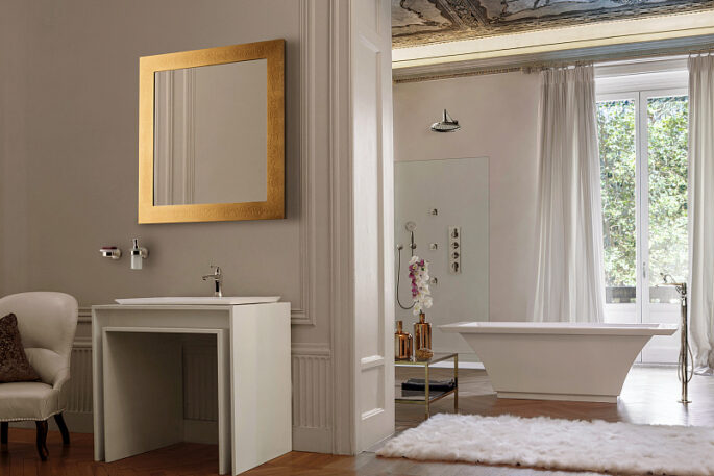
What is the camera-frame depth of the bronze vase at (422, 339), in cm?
482.4
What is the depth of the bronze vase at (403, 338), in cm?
465.2
